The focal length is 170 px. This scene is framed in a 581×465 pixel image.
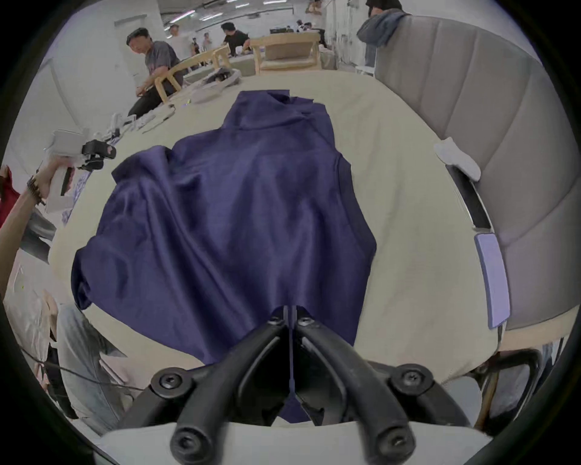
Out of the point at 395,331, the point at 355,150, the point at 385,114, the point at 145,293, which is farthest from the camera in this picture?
the point at 385,114

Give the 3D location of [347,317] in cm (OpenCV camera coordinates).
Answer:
(5.8, 8.6, 15.8)

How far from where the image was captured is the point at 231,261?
0.630 ft

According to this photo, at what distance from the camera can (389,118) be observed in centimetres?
33.3

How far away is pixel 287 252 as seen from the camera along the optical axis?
19.2 cm

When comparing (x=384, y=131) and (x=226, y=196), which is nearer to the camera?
(x=226, y=196)

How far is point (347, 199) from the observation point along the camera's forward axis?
22.3cm

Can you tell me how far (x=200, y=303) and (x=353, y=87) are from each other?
2.441 ft

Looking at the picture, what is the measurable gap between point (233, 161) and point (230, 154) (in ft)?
0.08

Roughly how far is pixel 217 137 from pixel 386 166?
32.6 centimetres

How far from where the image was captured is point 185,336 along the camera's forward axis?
6.11 inches

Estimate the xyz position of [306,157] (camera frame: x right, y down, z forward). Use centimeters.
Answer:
(2.4, -11.6, 24.9)

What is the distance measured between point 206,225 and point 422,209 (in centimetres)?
31.5

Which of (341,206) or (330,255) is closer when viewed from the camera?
(330,255)

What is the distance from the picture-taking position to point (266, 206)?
0.22m

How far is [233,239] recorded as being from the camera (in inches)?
8.08

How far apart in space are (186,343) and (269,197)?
0.704 ft

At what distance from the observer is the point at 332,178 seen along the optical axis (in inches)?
9.29

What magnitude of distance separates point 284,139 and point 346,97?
1.084ft

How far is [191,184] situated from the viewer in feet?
0.82

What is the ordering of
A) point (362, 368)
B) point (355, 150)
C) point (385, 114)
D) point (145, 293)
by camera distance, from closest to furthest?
point (362, 368) → point (145, 293) → point (355, 150) → point (385, 114)

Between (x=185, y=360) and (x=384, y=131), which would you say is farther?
(x=384, y=131)

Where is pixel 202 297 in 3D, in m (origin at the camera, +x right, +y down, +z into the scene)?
(-0.103, 0.076, 0.176)
